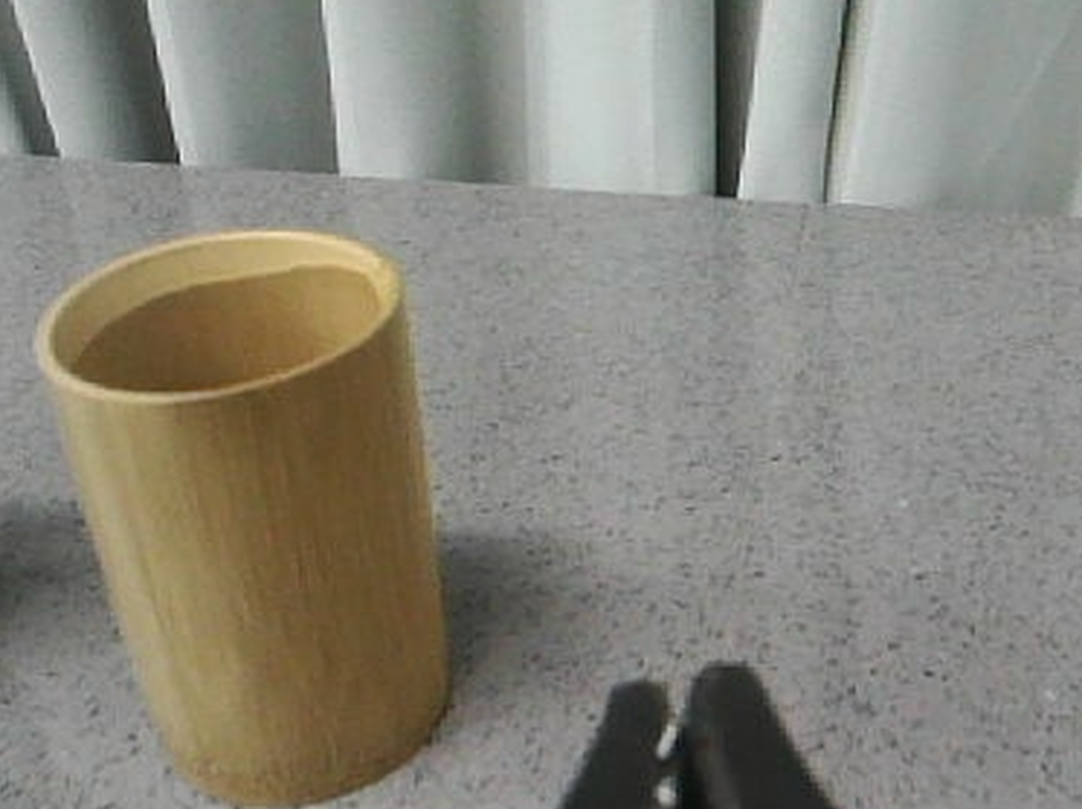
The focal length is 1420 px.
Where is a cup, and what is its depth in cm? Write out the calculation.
Position in the image: (210, 340)
Edges: (208, 235), (283, 804)
Apparent size = √((283 − 208)² + (804 − 235)²) = 574 px
Physical size ≈ 14.6 cm
Distance from the camera = focal length × physical size / apparent size = 1420 × 14.6 / 574 = 36.1 cm
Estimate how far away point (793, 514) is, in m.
0.47
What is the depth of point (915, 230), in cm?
64.8
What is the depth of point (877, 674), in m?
0.41
